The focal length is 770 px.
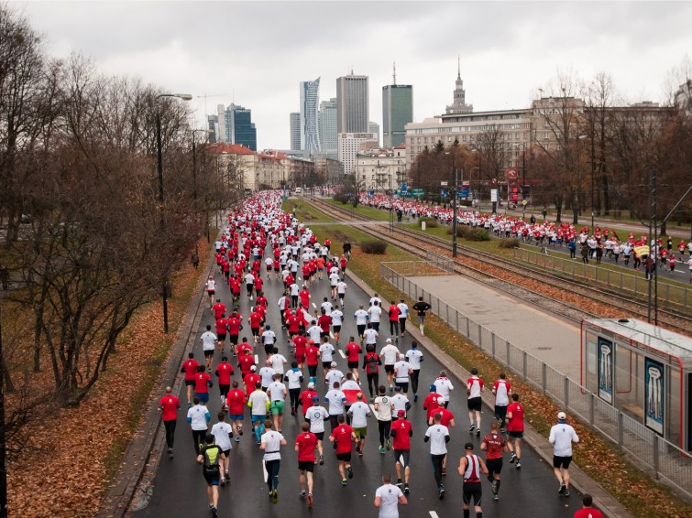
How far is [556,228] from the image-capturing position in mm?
56699

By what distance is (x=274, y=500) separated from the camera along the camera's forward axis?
11850 millimetres

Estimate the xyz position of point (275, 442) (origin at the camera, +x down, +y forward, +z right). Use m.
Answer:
(2.79, 11.70, -1.07)

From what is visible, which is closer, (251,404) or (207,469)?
(207,469)

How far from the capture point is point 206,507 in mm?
11730

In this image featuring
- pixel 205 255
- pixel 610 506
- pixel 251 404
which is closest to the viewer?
pixel 610 506

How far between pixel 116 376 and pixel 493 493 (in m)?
11.7

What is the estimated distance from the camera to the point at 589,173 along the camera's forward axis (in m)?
78.4

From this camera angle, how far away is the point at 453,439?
14.8 meters

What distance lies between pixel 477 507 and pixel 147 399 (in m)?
9.84

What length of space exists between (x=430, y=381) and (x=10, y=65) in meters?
17.4

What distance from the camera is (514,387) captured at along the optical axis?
18.3 m

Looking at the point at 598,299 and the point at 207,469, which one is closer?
the point at 207,469

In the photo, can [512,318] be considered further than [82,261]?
Yes

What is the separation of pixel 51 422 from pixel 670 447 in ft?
37.6

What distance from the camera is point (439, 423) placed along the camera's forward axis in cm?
1208

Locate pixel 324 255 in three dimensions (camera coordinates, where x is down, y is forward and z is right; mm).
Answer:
(-173, 41538, -1186)

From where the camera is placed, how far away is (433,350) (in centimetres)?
2238

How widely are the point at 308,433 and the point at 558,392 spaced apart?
722 centimetres

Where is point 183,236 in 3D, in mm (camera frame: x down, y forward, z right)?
(-832, 28564, -6010)

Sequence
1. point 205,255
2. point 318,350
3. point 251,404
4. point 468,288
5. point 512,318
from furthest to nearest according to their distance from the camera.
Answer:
1. point 205,255
2. point 468,288
3. point 512,318
4. point 318,350
5. point 251,404

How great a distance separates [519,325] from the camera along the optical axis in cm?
2630

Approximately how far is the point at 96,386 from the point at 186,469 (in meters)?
6.53
